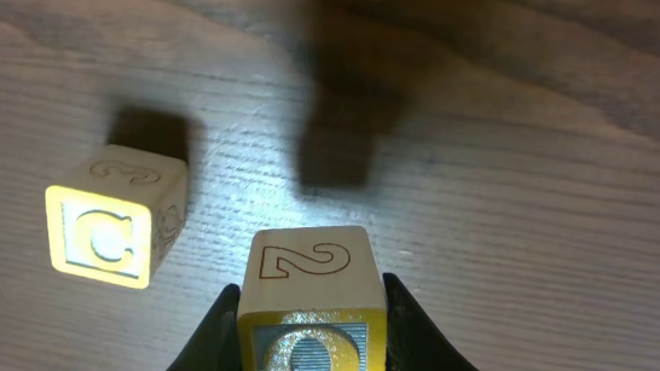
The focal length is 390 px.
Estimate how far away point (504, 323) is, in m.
0.147
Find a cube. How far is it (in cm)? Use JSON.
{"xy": [116, 202], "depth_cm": 10.5}
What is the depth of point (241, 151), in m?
0.128
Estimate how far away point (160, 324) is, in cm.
16.5
